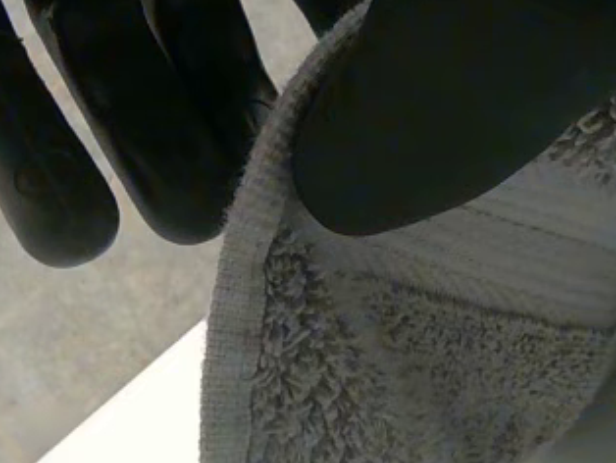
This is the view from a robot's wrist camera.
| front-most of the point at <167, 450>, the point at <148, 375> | point at <167, 450> |
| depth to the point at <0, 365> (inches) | 26.5 |
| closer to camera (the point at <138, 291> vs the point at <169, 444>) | point at <169, 444> |
